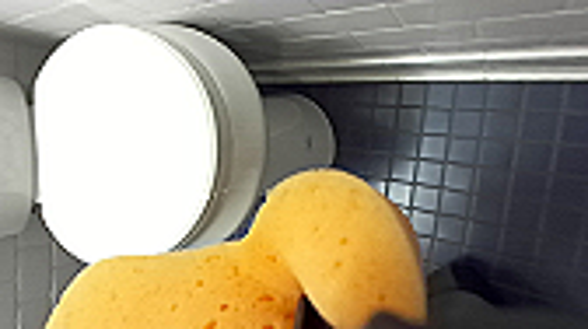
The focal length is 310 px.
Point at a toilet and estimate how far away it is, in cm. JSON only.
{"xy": [166, 148], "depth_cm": 35.4}
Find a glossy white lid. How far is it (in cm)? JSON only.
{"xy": [127, 138], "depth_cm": 39.7}
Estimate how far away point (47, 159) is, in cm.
54.1
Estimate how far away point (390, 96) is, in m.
0.656
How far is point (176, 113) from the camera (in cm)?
34.3
